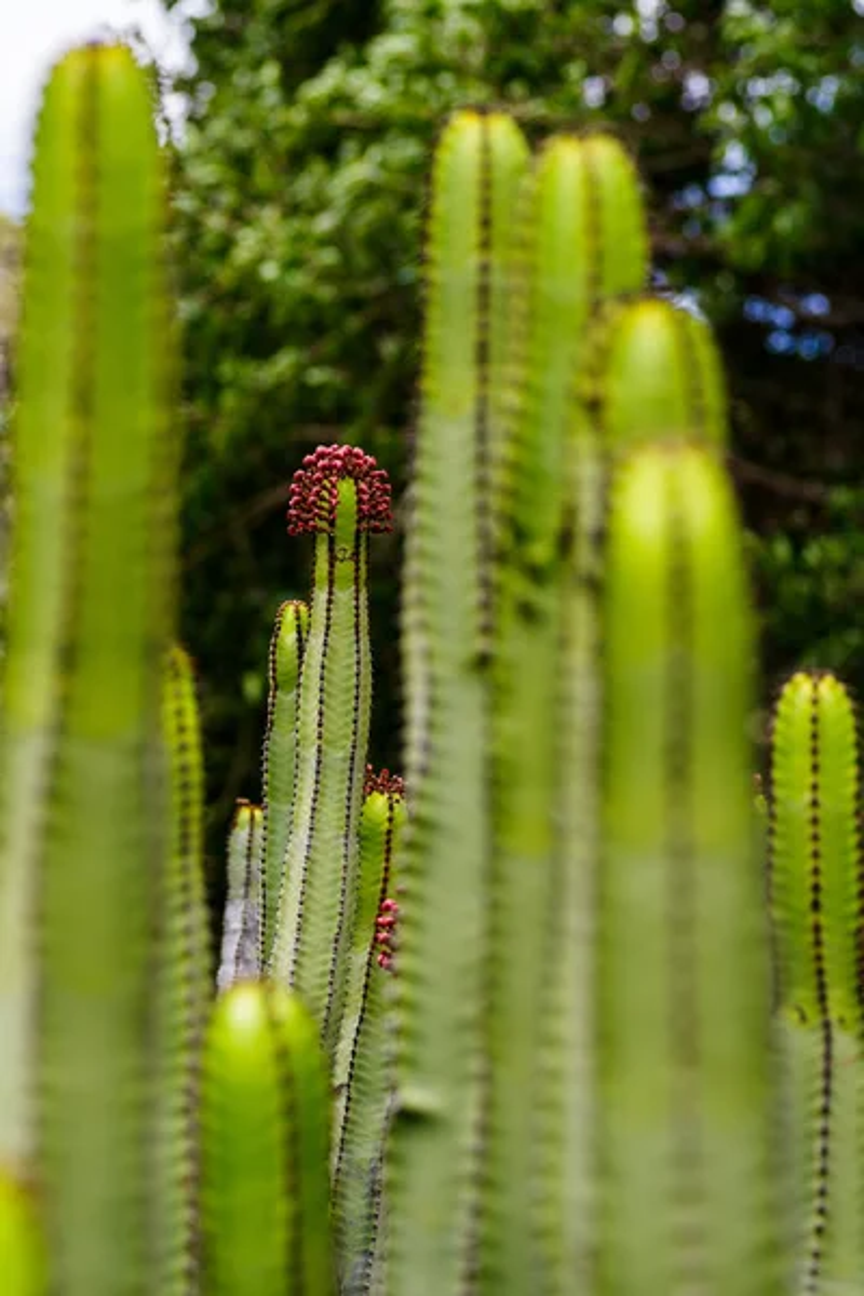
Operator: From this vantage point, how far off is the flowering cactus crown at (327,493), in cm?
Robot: 230.2 cm.
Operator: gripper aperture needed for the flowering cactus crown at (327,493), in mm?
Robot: 86 mm.
